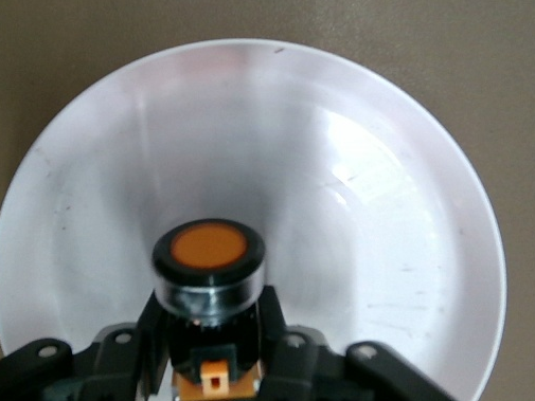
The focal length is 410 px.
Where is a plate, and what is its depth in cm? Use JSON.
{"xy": [280, 138], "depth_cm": 15.6}
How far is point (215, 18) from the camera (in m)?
0.15
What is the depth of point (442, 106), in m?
0.15
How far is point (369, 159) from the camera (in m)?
0.15
